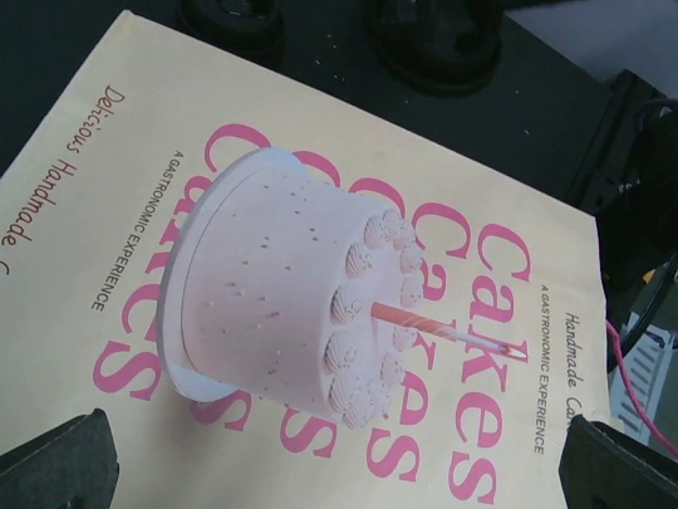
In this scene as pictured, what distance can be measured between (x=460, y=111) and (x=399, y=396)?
342 mm

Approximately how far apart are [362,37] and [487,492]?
41.5 centimetres

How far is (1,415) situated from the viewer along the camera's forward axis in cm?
15.1

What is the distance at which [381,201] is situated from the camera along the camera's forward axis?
241 millimetres

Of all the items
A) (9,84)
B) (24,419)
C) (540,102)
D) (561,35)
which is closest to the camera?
(24,419)

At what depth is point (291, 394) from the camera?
0.611 ft

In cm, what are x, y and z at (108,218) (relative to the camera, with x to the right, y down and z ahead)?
(-9.0, -1.4, 19.3)

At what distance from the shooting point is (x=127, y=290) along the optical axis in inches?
7.15

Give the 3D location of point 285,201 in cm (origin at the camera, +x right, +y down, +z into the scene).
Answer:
(-2.4, -2.4, 22.4)

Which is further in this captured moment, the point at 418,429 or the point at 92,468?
the point at 418,429

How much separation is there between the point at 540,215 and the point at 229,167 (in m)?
0.17

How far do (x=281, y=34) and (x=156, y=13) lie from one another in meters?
0.10

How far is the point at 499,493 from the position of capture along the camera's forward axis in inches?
7.52

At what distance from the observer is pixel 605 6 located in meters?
0.56

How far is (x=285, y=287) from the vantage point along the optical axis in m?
0.21

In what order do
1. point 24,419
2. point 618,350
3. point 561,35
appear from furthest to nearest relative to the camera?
point 561,35
point 618,350
point 24,419

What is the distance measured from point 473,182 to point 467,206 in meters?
0.02

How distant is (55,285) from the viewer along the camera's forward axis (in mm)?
174

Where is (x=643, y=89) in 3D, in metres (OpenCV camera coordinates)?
(0.365, -0.197, 0.594)

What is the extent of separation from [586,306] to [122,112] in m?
0.24

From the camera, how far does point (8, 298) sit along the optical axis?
0.547 ft

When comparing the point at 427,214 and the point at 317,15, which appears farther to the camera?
the point at 317,15

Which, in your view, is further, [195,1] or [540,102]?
[540,102]
